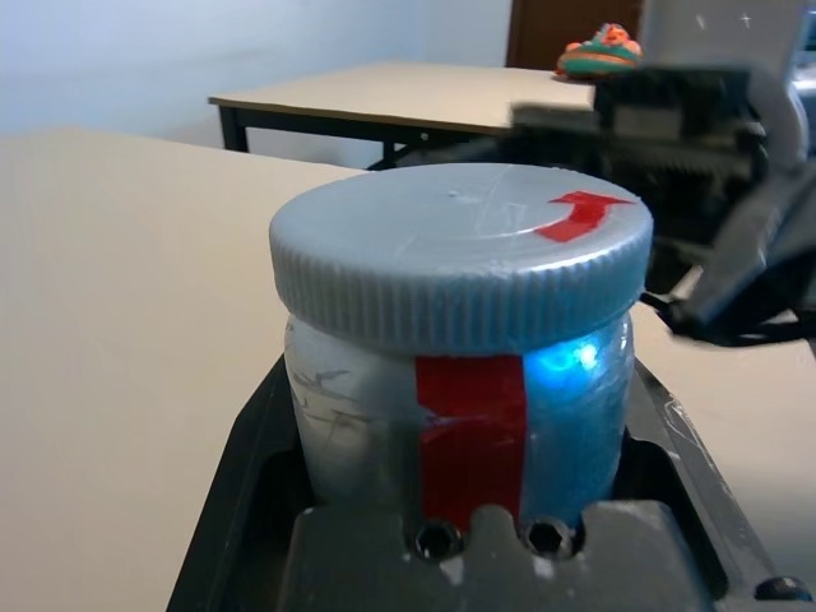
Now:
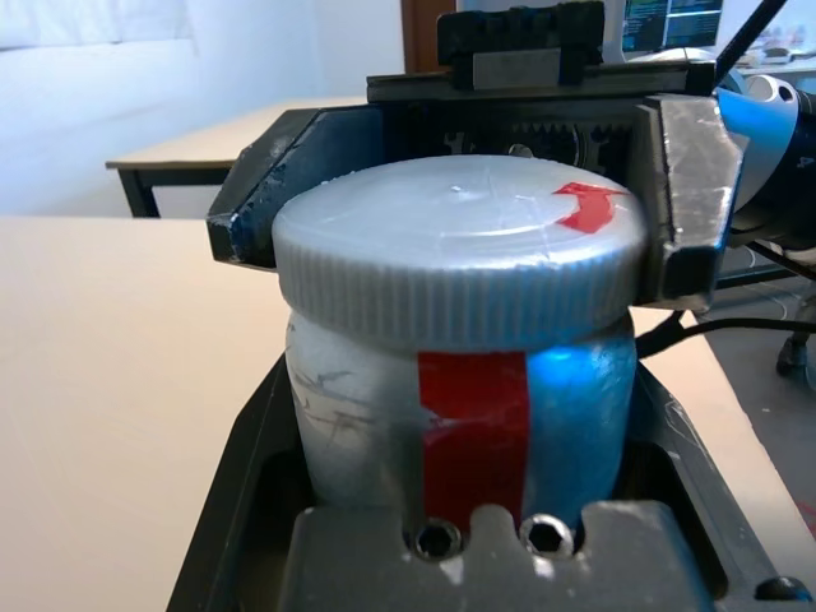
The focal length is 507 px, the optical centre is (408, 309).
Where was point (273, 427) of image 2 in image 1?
on the gripper
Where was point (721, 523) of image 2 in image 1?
on the gripper
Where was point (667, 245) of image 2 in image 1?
moved
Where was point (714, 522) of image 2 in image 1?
on the gripper
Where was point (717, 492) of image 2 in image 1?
on the gripper
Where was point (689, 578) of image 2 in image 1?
on the gripper
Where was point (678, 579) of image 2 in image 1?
on the gripper
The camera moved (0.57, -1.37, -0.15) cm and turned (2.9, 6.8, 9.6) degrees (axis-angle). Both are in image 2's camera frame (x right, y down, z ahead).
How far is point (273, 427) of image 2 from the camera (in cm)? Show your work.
Match in image 1: it moves with the camera, so can't triangulate
Depth by eye ≈ 9.3 cm
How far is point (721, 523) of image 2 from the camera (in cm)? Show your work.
Match in image 1: it moves with the camera, so can't triangulate
Depth by eye ≈ 7.2 cm
